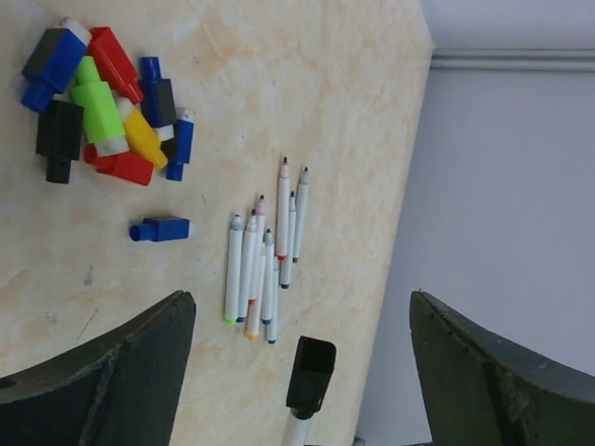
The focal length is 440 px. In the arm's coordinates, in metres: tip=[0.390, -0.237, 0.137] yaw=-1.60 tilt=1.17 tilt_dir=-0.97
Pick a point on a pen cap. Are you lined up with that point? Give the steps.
Pen cap: at (315, 350)
Going straight down, the gripper lands at: (70, 249)
Gap right in the image ≈ -0.008 m, after correcting for the viewing angle (in raw pixels, the point is right of the landing spot)
Gap up in the image ≈ -0.013 m
Image right, in the arm's axes = (cos(yaw), sin(yaw)) = (cos(-1.60), sin(-1.60)) = (-0.029, -1.000)
Image up, in the arm's axes = (-sin(yaw), cos(yaw)) = (1.000, -0.029)
Move = gap right × image right + gap up × image up = -0.008 × (-0.029, -1.000) + (-0.013) × (1.000, -0.029) = (-0.013, 0.008) m
New position = tip + move = (0.390, -0.237) + (-0.013, 0.008) = (0.377, -0.229) m
Distance to move = √((-0.013)² + 0.008²) = 0.015 m
Lined up (within 0.02 m)? 0.015 < 0.02, so yes
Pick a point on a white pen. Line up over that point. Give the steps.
White pen: at (234, 237)
Going straight down, the gripper lands at: (70, 249)
Gap right in the image ≈ 0.126 m
Gap up in the image ≈ -0.026 m, after correcting for the viewing angle (in raw pixels, the point is above the landing spot)
Image right, in the arm's axes = (cos(yaw), sin(yaw)) = (cos(-1.60), sin(-1.60)) = (-0.029, -1.000)
Image up, in the arm's axes = (-sin(yaw), cos(yaw)) = (1.000, -0.029)
Move = gap right × image right + gap up × image up = 0.126 × (-0.029, -1.000) + (-0.026) × (1.000, -0.029) = (-0.030, -0.125) m
New position = tip + move = (0.390, -0.237) + (-0.030, -0.125) = (0.360, -0.362) m
Distance to move = √((-0.030)² + (-0.125)²) = 0.129 m
Lined up before moving (within 0.02 m)? 0.129 ≥ 0.02, so no
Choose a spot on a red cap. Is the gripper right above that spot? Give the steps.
Red cap: at (118, 71)
Going straight down, the gripper lands at: (70, 249)
Gap right in the image ≈ 0.025 m
Gap up in the image ≈ 0.079 m
Image right, in the arm's axes = (cos(yaw), sin(yaw)) = (cos(-1.60), sin(-1.60)) = (-0.029, -1.000)
Image up, in the arm's axes = (-sin(yaw), cos(yaw)) = (1.000, -0.029)
Move = gap right × image right + gap up × image up = 0.025 × (-0.029, -1.000) + 0.079 × (1.000, -0.029) = (0.078, -0.027) m
New position = tip + move = (0.390, -0.237) + (0.078, -0.027) = (0.468, -0.264) m
Distance to move = √(0.078² + (-0.027)²) = 0.083 m
Lined up (within 0.02 m)? 0.083 ≥ 0.02, so no
